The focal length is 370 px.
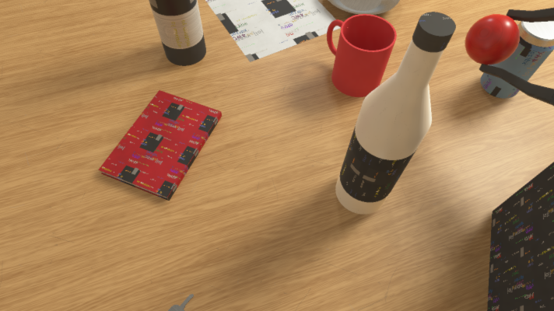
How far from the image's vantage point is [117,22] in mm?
759

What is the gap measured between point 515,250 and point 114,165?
558 millimetres

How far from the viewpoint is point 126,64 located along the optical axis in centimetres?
69.7

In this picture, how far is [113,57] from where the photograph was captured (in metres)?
0.707

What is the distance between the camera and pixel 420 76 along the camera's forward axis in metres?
0.340

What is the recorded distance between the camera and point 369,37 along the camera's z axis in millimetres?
659

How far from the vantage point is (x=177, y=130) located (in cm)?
60.4

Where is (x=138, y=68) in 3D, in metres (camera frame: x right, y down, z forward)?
(-0.252, -0.157, 0.692)

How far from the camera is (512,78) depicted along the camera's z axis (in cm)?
50.5

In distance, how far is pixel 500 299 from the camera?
1.476 feet

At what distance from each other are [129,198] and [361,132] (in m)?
0.350

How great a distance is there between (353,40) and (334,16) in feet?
0.470

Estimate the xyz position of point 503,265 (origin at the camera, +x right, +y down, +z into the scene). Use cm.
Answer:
(28.8, 14.0, 47.0)

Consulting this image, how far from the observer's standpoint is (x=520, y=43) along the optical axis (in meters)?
0.581

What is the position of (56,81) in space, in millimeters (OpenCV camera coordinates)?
(-390, -131, 672)
